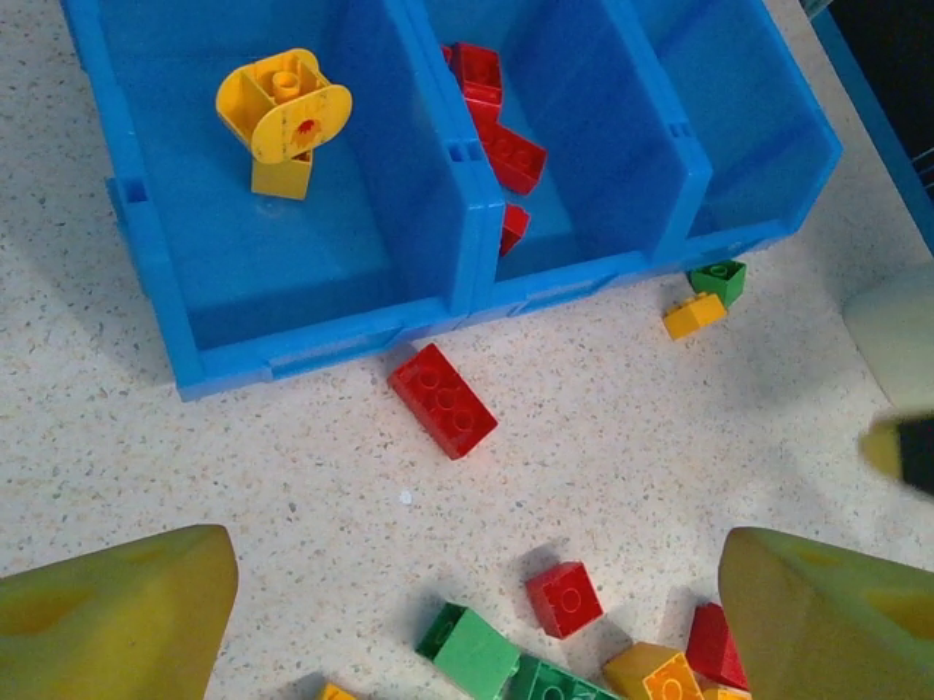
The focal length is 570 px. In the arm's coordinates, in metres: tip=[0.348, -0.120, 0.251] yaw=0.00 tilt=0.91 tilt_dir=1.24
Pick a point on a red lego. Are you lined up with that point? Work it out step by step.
Red lego: at (426, 382)
Where the gripper would land if it went straight down: (302, 562)
Gap right in the picture ≈ 0.059 m
Gap up in the picture ≈ 0.101 m
Picture right, in the arm's axes = (cos(yaw), sin(yaw)) = (cos(0.00), sin(0.00)) = (1.000, 0.000)
Picture up, in the arm's axes = (-sin(yaw), cos(yaw)) = (0.000, 1.000)
Move = gap right × picture right + gap up × picture up = 0.059 × (1.000, 0.000) + 0.101 × (0.000, 1.000) = (0.059, 0.101) m
Goal = tip + move = (0.348, -0.120) + (0.059, 0.101) = (0.407, -0.019) m
Distance to move = √(0.059² + 0.101²) = 0.117 m
Lined up (within 0.02 m)? 0.117 ≥ 0.02, so no
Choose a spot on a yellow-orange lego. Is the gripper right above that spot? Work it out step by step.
Yellow-orange lego: at (650, 671)
Where the gripper would land if it went straight down: (302, 562)
Gap right in the picture ≈ 0.188 m
Gap up in the picture ≈ -0.054 m
Picture right, in the arm's axes = (cos(yaw), sin(yaw)) = (cos(0.00), sin(0.00)) = (1.000, 0.000)
Picture up, in the arm's axes = (-sin(yaw), cos(yaw)) = (0.000, 1.000)
Move = gap right × picture right + gap up × picture up = 0.188 × (1.000, 0.000) + (-0.054) × (0.000, 1.000) = (0.188, -0.054) m
Goal = tip + move = (0.348, -0.120) + (0.188, -0.054) = (0.536, -0.174) m
Distance to move = √(0.188² + (-0.054)²) = 0.196 m
Lined up (within 0.02 m)? 0.196 ≥ 0.02, so no
